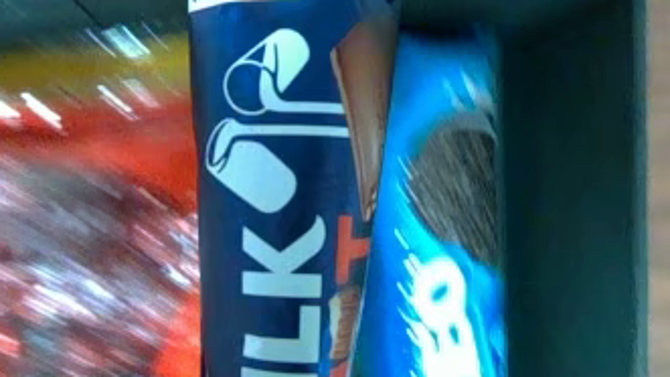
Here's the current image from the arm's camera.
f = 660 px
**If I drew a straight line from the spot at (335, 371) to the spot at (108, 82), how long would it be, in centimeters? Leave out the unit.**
10.4

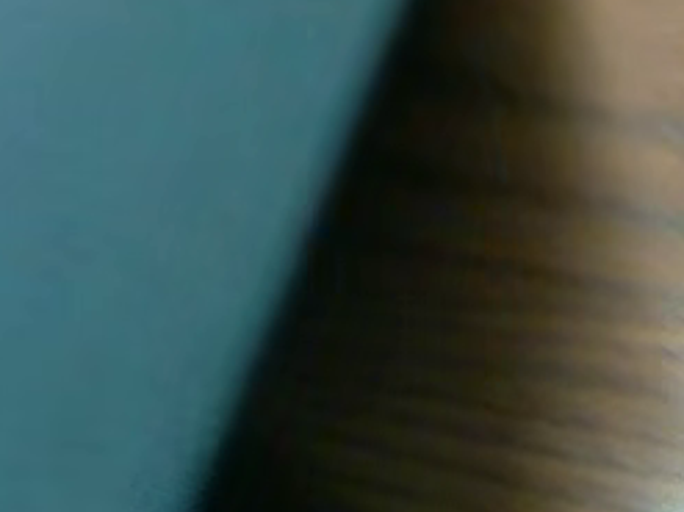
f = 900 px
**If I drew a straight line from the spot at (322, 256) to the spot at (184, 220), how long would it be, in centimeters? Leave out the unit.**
4.6

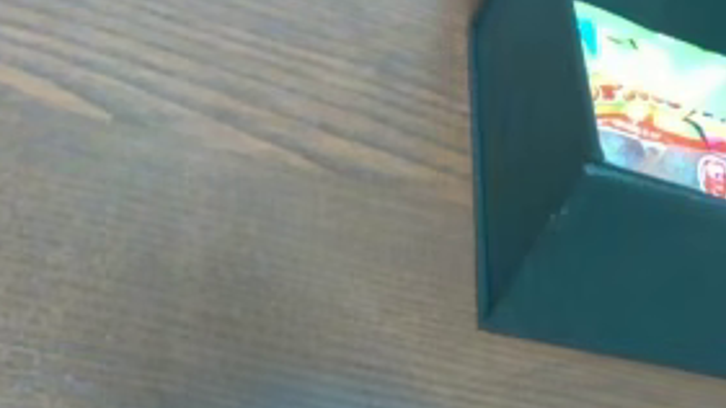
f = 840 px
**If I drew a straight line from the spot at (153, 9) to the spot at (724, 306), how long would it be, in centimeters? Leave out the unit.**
24.5

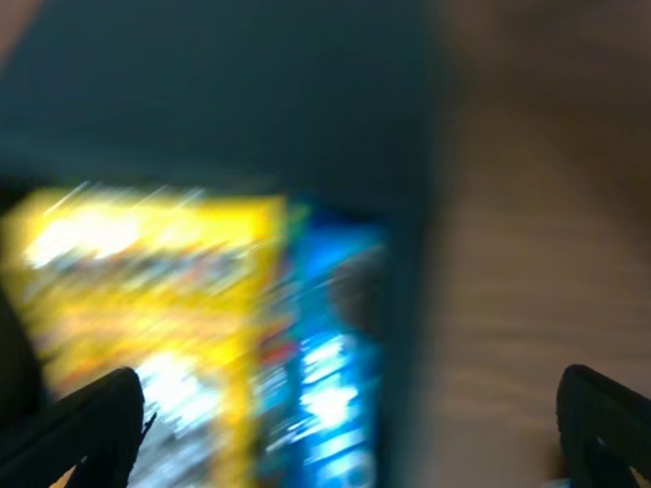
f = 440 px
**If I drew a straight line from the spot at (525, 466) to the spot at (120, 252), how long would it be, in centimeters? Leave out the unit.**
25.9

